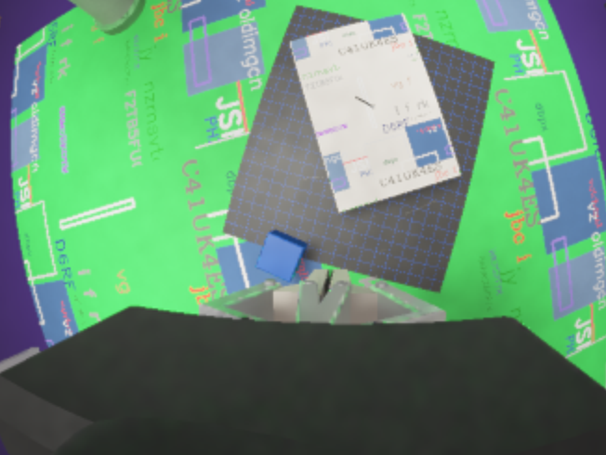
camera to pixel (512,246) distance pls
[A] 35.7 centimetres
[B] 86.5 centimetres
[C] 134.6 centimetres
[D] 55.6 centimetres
[A]
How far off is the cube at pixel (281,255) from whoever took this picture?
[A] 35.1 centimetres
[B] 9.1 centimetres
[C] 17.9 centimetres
[A]
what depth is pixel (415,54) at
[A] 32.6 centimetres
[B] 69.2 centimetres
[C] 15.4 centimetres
[A]
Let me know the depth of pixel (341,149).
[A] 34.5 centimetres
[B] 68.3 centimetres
[A]
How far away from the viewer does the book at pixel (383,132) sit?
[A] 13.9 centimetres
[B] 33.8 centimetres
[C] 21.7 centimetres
[B]
